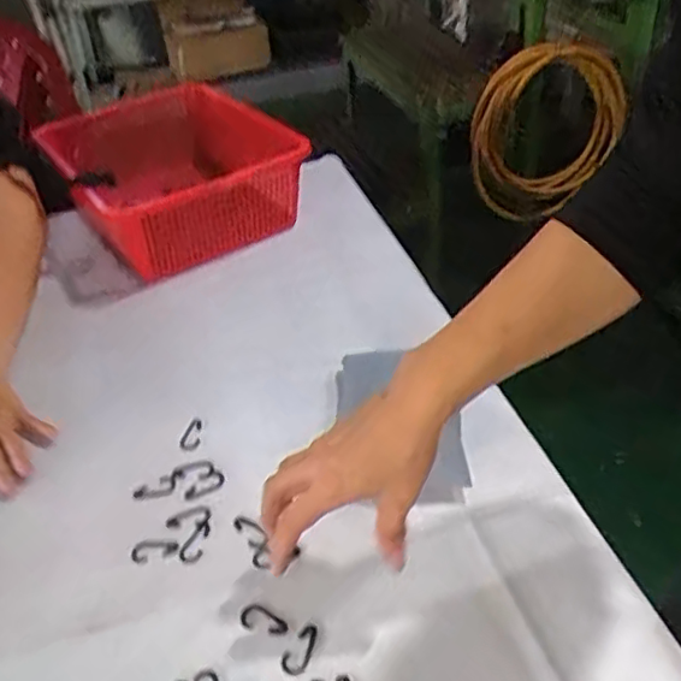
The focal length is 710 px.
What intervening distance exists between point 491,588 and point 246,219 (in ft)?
1.804

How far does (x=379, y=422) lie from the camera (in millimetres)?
430

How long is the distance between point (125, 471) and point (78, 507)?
4.9 cm

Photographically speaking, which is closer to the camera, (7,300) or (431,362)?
(431,362)

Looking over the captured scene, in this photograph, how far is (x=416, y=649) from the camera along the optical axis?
48.5 cm

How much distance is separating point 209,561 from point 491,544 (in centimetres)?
21.9

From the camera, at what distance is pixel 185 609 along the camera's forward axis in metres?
0.530

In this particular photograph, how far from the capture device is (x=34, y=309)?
78.4cm

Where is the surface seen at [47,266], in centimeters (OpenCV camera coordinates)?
(-34.3, -8.7, 83.0)

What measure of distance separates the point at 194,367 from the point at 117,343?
0.090m

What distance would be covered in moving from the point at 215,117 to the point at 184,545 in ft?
2.279

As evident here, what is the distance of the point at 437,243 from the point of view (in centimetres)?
166.1

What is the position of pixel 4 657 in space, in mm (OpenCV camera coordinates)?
(-241, 227, 508)

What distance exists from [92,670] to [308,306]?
1.458 ft

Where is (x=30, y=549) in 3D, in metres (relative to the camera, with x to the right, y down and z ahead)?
(-0.251, 0.169, 0.573)

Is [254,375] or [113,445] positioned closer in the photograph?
[113,445]

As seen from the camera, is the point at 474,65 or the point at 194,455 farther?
the point at 474,65

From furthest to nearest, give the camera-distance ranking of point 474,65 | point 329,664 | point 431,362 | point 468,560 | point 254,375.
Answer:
point 474,65, point 254,375, point 468,560, point 329,664, point 431,362

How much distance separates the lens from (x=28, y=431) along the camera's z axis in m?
0.627

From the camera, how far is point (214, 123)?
1.044m

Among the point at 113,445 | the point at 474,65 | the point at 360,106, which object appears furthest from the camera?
the point at 474,65

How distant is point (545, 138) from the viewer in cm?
155.5

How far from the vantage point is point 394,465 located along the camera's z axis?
0.425 meters
